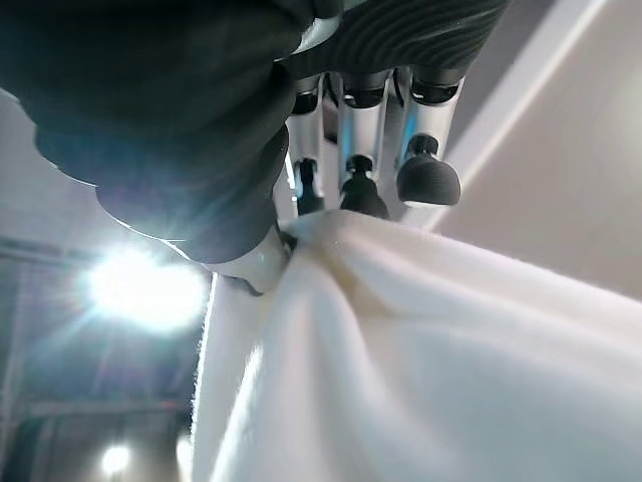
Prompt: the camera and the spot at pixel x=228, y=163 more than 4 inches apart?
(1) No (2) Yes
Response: 1

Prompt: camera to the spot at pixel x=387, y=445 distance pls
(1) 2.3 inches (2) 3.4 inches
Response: 2

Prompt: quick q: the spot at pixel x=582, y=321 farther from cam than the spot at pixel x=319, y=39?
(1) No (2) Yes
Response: 2

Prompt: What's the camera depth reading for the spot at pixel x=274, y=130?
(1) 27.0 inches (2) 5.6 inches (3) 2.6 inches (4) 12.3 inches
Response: 3

